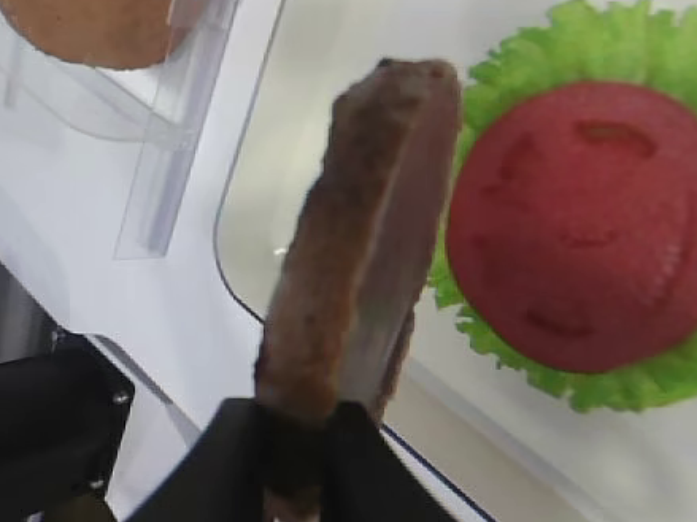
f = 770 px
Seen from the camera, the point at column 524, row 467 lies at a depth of 28 cm.
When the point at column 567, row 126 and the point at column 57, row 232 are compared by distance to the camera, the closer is the point at column 567, row 126.
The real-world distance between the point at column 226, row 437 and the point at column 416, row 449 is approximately 19 cm.
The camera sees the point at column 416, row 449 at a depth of 28 cm.
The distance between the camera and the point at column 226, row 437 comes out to 10 cm.
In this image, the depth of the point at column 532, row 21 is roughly 26 cm.
